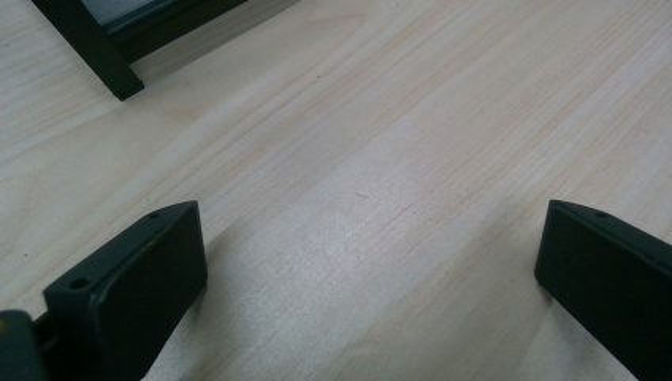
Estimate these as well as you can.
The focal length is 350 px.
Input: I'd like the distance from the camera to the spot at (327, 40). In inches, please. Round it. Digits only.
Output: 5
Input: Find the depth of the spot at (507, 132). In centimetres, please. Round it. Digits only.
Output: 10
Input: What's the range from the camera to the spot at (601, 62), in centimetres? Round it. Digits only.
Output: 12
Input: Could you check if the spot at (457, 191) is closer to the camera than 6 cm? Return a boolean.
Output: false
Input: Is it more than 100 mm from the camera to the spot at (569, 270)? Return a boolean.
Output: false
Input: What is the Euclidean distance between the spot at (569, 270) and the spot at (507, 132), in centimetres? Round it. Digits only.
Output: 5
